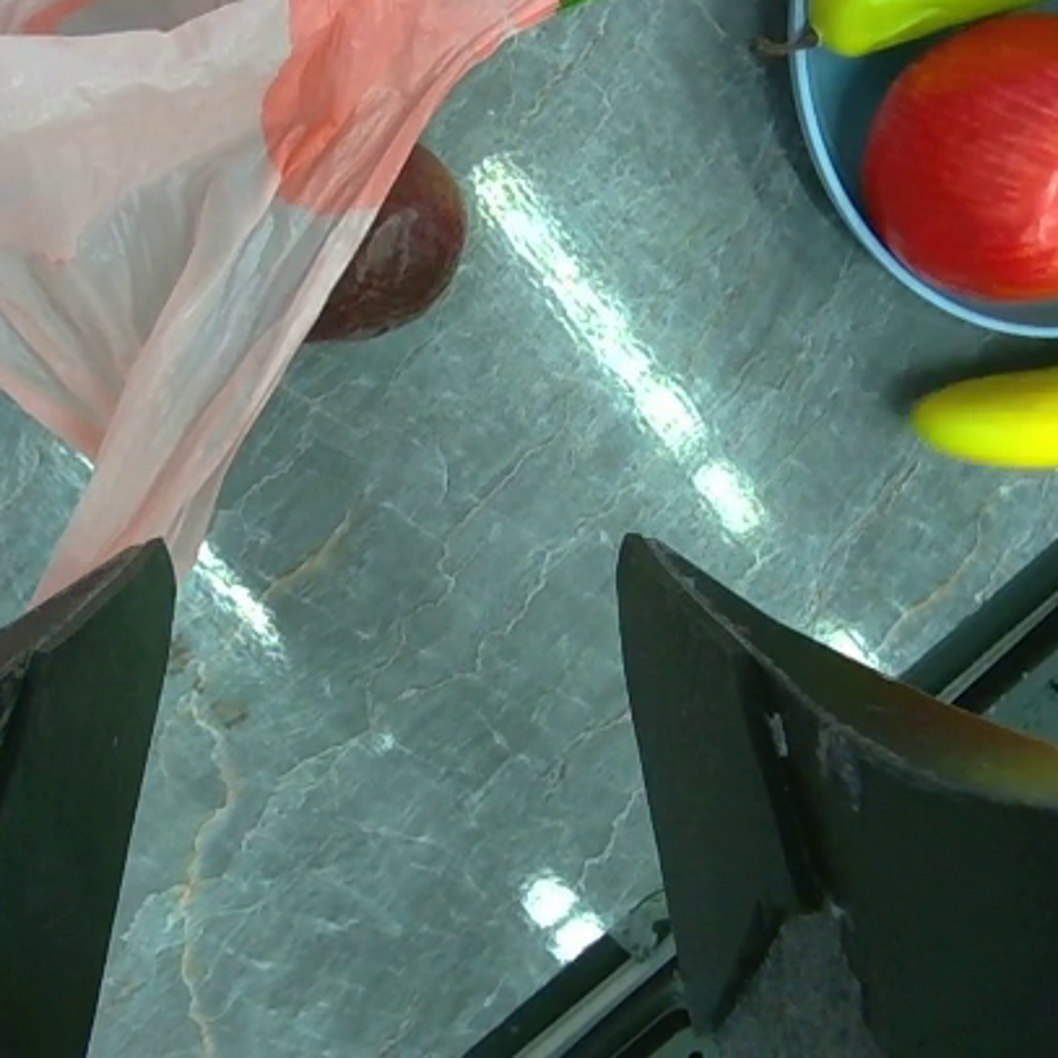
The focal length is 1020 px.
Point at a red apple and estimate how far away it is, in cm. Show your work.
Position in the image: (1028, 141)
Edge pixels: (1025, 14), (1025, 297)
Apparent size = 297 − 14 = 283 px
Physical size ≈ 7.7 cm
Distance = focal length × physical size ÷ apparent size = 1020 × 7.7 ÷ 283 = 27.8 cm
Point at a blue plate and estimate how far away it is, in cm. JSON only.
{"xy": [838, 94], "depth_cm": 31.4}
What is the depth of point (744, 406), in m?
0.342
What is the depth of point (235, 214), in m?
0.180
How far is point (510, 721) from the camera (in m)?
0.347
